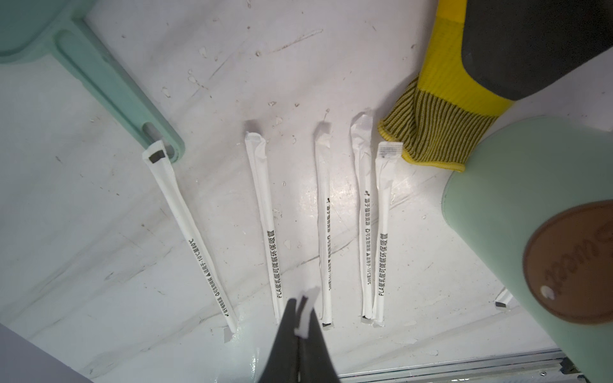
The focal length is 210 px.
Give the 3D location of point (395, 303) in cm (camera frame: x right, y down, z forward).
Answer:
(11.2, 12.7, 25.5)

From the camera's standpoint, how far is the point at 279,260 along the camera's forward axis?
210 mm

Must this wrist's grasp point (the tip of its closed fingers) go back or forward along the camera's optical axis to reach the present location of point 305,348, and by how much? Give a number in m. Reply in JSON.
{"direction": "back", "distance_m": 0.028}

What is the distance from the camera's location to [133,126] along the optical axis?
0.135 metres

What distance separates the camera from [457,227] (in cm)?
17.1

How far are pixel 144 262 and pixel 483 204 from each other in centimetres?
28.0

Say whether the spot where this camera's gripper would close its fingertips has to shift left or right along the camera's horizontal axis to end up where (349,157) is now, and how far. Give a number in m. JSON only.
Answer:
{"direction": "right", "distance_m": 0.035}

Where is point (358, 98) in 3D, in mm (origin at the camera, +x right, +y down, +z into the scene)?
(36, -54, 138)

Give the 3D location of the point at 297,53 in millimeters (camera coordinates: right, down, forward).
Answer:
(-2, -73, 124)

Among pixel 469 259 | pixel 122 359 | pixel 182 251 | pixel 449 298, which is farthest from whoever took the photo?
pixel 122 359

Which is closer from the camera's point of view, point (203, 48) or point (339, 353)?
point (203, 48)

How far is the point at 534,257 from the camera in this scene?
10.9cm

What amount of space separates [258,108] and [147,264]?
178 millimetres

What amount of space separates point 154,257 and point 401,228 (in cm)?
22.9

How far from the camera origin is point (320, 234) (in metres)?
0.192

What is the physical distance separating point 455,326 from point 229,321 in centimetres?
29.5

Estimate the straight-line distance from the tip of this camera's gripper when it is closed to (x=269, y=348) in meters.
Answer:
0.256

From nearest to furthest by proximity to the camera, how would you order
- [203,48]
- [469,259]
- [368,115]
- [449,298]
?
[203,48] → [368,115] → [469,259] → [449,298]

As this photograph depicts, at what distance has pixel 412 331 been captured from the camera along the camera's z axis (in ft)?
0.951

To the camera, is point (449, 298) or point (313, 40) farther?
point (449, 298)

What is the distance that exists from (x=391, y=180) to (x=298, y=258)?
110 mm

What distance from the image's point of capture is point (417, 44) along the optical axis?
4.89 inches

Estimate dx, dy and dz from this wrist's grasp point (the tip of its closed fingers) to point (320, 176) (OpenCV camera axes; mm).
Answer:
(14, -59, 65)

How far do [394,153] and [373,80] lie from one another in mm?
44

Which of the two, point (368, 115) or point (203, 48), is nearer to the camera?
point (203, 48)

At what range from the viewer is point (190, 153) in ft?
0.498

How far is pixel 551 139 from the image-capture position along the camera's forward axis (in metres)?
0.131
